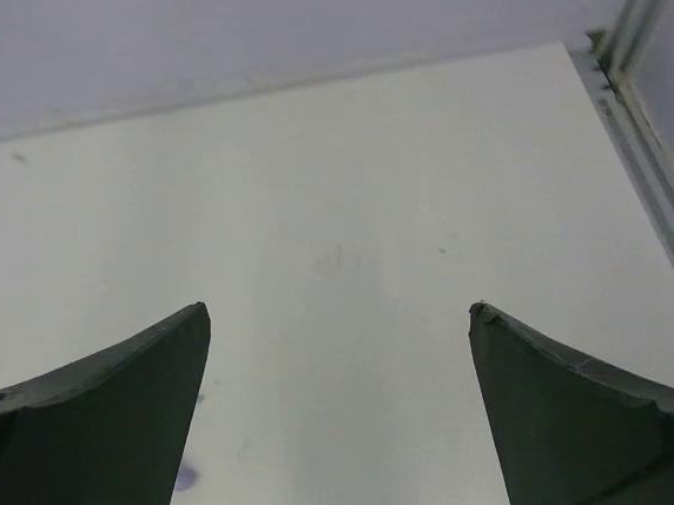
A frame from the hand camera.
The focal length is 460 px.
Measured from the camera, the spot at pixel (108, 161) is 529mm away.
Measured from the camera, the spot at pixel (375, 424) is 348mm away.
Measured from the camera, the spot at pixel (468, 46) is 515mm away.
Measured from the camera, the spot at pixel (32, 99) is 530mm away.
